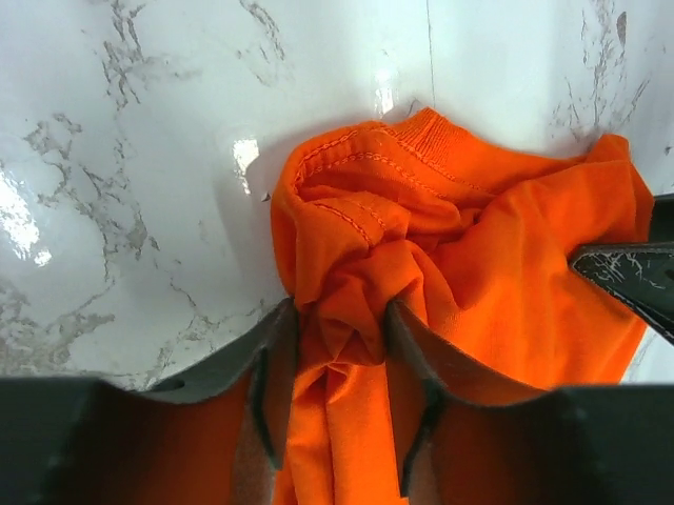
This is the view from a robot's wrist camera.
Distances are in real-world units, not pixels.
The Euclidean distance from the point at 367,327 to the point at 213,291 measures 52 mm.
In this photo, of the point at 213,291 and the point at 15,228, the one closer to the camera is the point at 15,228.
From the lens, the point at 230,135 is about 122 mm away.
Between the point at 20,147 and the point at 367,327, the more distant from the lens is the point at 367,327.
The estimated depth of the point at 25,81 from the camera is 96 mm.
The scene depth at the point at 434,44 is 144 mm.
